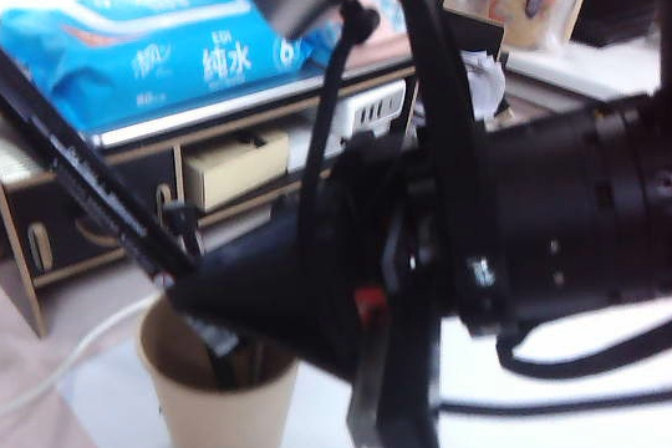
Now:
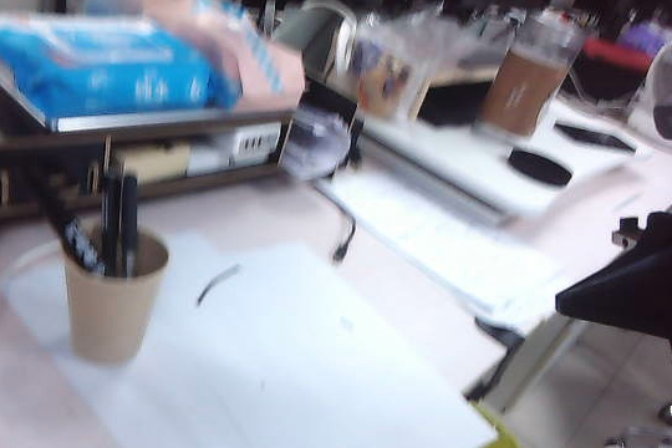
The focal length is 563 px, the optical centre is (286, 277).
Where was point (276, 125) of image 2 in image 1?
[399, 81]
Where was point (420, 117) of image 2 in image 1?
[573, 38]
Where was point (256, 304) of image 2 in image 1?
hidden
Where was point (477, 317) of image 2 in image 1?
out of view
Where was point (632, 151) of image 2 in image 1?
out of view
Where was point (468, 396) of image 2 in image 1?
out of view
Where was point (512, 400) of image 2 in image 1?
out of view
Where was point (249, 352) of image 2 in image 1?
hidden
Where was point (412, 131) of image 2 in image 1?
[571, 56]
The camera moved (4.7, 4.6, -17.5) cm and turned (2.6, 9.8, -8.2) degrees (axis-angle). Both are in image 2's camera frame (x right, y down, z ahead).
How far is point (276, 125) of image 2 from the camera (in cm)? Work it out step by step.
Match in image 1: (399, 81)
Lens distortion: small
With the camera's turn undone = (399, 81) rotated by (-2.6, -9.8, 8.2) degrees = (325, 124)
Shift in x = 325 - 276 = 49 px
Pixels from centre = 325 - 286 = 39 px
Depth = (focal length · move right - pixels from centre · move ahead) / shift = (563 · 4.7 - 39 · (-17.5)) / 49 = (2646.1 - (-682.5)) / 49 = 3328.6 / 49 = 67.9 cm
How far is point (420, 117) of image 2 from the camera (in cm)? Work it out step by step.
Match in image 1: (573, 38)
Lens distortion: small
With the camera's turn undone = (573, 38) rotated by (-2.6, -9.8, 8.2) degrees = (483, 116)
Shift in x = 483 - 420 = 63 px
Pixels from centre = 483 - 286 = 197 px
Depth = (focal length · move right - pixels from centre · move ahead) / shift = (563 · 4.7 - 197 · (-17.5)) / 63 = (2646.1 - (-3447.5)) / 63 = 6093.6 / 63 = 96.7 cm
